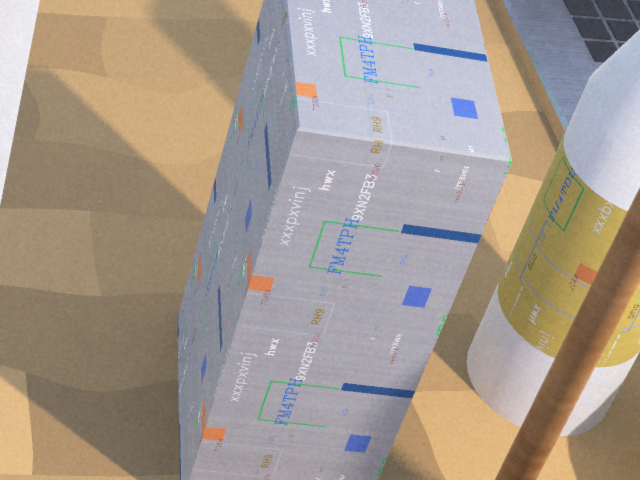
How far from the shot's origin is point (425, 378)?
26.01 inches

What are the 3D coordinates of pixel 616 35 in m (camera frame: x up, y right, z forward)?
(0.103, 0.149, 0.853)

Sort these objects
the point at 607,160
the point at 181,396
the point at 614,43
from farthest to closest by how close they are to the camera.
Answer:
the point at 614,43, the point at 181,396, the point at 607,160

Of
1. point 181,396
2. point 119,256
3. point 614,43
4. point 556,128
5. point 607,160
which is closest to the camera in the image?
point 607,160

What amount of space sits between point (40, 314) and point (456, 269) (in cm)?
19.2

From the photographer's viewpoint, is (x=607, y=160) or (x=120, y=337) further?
(x=120, y=337)

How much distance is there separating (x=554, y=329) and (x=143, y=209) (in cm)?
17.9

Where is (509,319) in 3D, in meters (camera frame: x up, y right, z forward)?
(-0.030, 0.071, 0.635)

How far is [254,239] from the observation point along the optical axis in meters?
0.512

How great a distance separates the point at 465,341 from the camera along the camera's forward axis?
0.682 m

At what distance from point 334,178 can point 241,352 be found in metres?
0.077

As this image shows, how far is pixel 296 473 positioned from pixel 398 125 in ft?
0.486

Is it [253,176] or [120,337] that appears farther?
[120,337]

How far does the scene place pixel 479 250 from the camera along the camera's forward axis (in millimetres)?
725

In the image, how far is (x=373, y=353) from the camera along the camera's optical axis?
53.6cm

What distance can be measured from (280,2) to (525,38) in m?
0.333

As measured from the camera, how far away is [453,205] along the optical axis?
1.621 ft

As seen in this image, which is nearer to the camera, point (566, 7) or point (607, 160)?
point (607, 160)

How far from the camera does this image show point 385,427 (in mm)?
561

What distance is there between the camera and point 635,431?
26.29 inches

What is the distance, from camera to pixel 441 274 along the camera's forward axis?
1.684ft

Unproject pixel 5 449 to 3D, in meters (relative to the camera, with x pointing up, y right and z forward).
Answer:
(-0.072, -0.109, 0.585)

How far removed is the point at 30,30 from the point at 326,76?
0.215 meters
